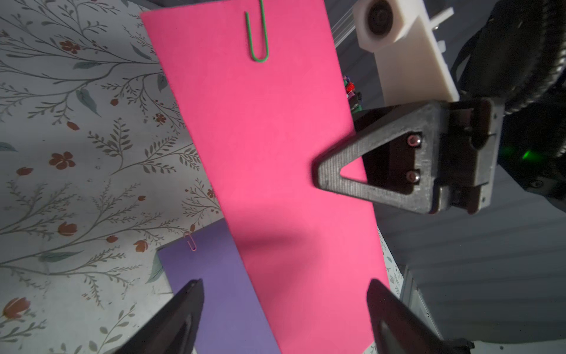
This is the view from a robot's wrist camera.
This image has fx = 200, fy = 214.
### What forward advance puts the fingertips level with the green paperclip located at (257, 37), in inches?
~1.9 in

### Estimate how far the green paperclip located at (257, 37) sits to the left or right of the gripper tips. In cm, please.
left: 1.2 cm

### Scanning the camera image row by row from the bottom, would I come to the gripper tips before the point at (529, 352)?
no

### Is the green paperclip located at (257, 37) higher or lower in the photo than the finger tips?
higher

